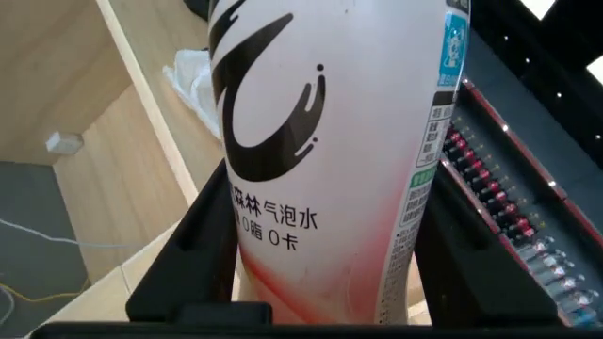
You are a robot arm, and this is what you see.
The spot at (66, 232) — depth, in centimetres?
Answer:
I'd say 121.4 cm.
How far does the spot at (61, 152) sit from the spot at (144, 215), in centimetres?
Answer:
Roughly 48.8 cm.
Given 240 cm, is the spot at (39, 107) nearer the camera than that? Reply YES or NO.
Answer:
YES.
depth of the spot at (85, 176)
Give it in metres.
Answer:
Roughly 1.240 m from the viewpoint.
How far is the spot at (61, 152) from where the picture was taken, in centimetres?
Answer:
Roughly 122.7 cm from the viewpoint.
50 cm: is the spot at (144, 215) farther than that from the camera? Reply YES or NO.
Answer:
YES.
